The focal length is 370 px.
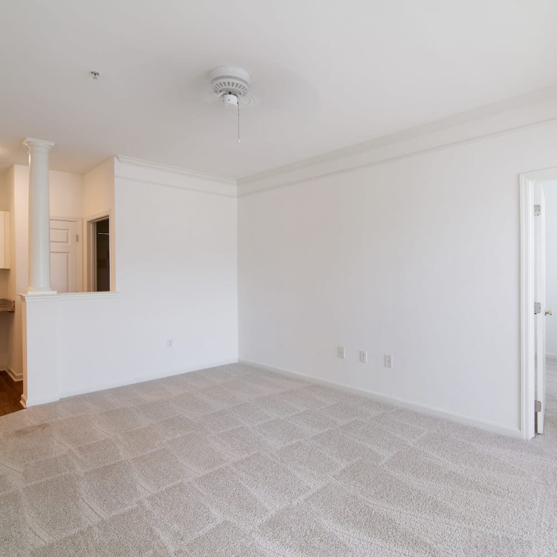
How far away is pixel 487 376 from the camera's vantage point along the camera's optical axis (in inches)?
120

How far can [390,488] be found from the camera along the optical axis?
2.25 metres

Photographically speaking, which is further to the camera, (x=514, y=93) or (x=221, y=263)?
(x=221, y=263)

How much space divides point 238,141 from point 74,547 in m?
3.39

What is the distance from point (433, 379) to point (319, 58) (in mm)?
2768

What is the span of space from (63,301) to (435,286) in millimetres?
3724

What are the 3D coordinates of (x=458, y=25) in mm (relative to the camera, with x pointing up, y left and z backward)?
(1347, -956, -1982)

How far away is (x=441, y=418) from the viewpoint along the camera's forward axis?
3289 mm

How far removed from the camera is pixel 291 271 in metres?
4.68

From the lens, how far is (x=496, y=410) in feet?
9.87

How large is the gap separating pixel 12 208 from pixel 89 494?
3978 millimetres

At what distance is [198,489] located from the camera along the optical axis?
224cm

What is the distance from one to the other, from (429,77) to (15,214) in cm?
476

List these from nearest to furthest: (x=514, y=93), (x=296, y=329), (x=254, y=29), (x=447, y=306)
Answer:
(x=254, y=29)
(x=514, y=93)
(x=447, y=306)
(x=296, y=329)

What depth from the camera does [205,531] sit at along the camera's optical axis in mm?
1885

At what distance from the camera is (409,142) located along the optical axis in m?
3.49

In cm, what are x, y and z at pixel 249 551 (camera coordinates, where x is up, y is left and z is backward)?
(-128, 14, -175)

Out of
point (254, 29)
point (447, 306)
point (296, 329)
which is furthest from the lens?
point (296, 329)

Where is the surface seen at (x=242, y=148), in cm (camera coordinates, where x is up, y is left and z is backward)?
(140, 39, -400)

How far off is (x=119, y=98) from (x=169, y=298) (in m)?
2.56

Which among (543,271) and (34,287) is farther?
(34,287)

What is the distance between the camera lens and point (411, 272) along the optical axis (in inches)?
139

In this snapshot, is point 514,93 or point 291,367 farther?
point 291,367
